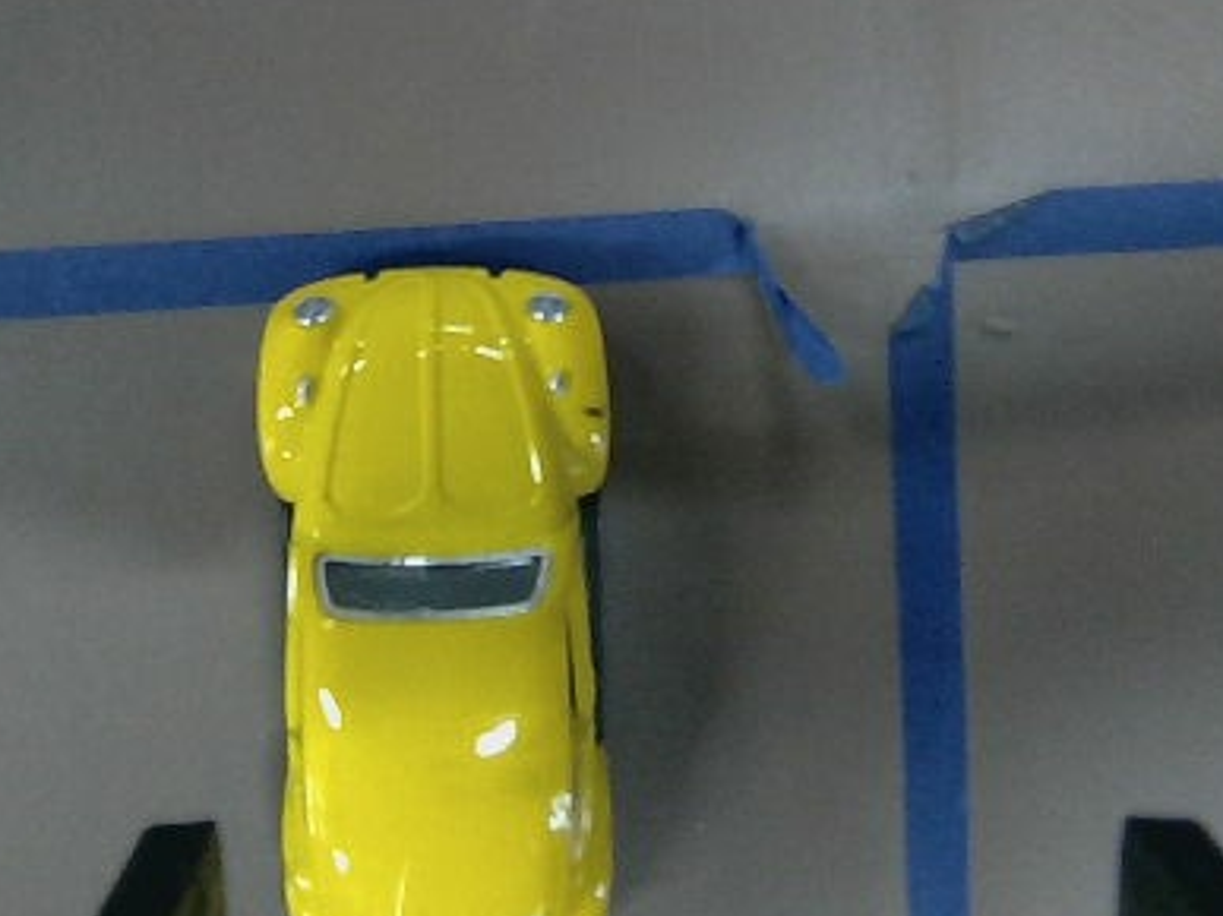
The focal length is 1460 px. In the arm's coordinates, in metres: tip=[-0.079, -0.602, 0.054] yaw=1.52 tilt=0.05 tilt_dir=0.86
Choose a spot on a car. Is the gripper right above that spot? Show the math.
Car: at (434, 402)
Where the gripper would land: (627, 626)
Offset right in the image ≈ -0.027 m
Offset up in the image ≈ 0.041 m
Image right, in the arm's axes = (cos(yaw), sin(yaw)) = (cos(1.52), sin(1.52)) = (0.051, 0.999)
Image up, in the arm's axes = (-sin(yaw), cos(yaw)) = (-0.999, 0.051)
Move = offset right × image right + offset up × image up = -0.027 × (0.051, 0.999) + 0.041 × (-0.999, 0.051) = (-0.042, -0.025) m
New position = tip + move = (-0.079, -0.602) + (-0.042, -0.025) = (-0.121, -0.627) m
Length of the move = √((-0.042)² + (-0.025)²) = 0.049 m
Lined up (within 0.02 m)? 0.049 ≥ 0.02, so no
